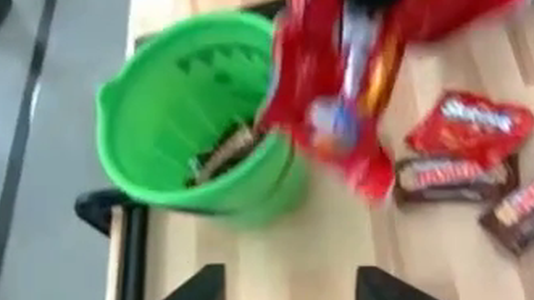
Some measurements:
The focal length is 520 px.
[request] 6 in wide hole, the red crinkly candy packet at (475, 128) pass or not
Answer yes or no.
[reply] Yes.
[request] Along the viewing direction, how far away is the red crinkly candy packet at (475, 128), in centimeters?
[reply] About 42.7 cm.
